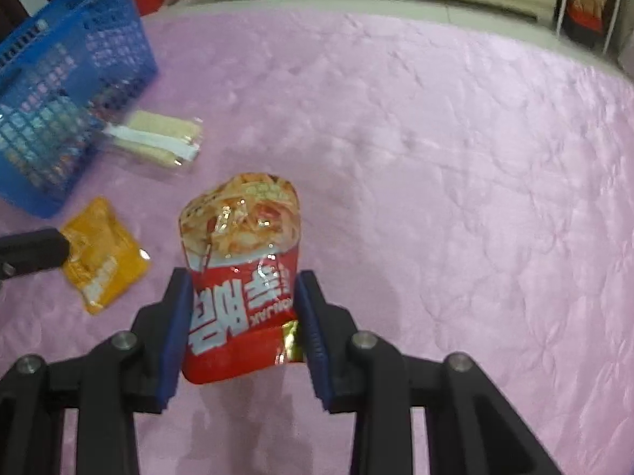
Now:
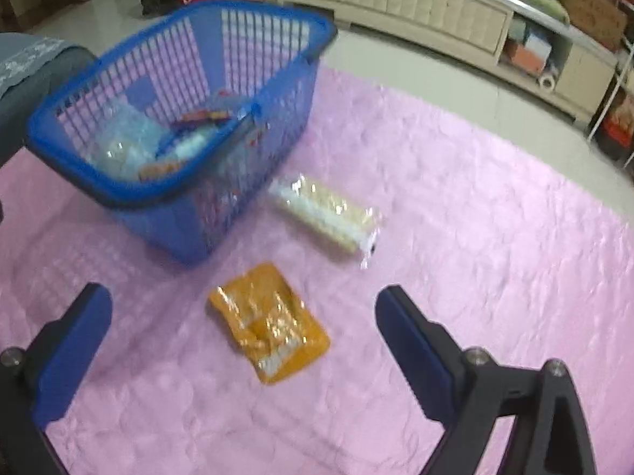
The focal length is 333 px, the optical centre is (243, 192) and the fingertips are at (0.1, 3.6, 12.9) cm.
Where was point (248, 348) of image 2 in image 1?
[76, 280]
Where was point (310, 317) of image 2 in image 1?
[131, 239]
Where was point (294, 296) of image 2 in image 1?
[117, 222]
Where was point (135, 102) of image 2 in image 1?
[12, 102]
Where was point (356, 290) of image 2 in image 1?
[178, 201]
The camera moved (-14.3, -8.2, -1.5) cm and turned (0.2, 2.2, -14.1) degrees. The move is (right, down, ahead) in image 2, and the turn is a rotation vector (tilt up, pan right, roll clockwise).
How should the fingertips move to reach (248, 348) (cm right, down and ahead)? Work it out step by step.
Match in image 1: (76, 280)
Lens distortion: too large to triangulate
Depth by eye ≈ 21.5 cm
Right of the camera ≈ 0.4 cm
Down from the camera ≈ 11.0 cm
From the fingertips = (right, down, depth) − fingertips = (0.4, 11.0, 21.5) − (0.1, 3.6, 12.9) = (0.3, 7.4, 8.6) cm
Between the fingers? no
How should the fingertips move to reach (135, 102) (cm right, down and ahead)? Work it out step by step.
Match in image 1: (12, 102)
Lens distortion: too large to triangulate
Depth by eye ≈ 32.7 cm
Right of the camera ≈ -11.2 cm
Down from the camera ≈ -9.4 cm
From the fingertips = (right, down, depth) − fingertips = (-11.2, -9.4, 32.7) − (0.1, 3.6, 12.9) = (-11.3, -13.0, 19.8) cm
Between the fingers? no
